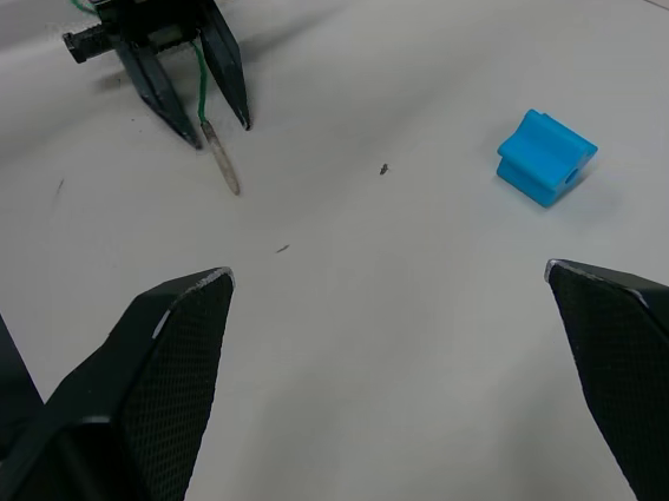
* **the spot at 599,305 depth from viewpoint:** 8.0 centimetres
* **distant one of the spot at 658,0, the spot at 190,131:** the spot at 658,0
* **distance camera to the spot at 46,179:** 22.6 centimetres
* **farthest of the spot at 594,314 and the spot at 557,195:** the spot at 557,195
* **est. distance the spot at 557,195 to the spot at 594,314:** 12.6 centimetres
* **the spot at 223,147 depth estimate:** 23.2 centimetres
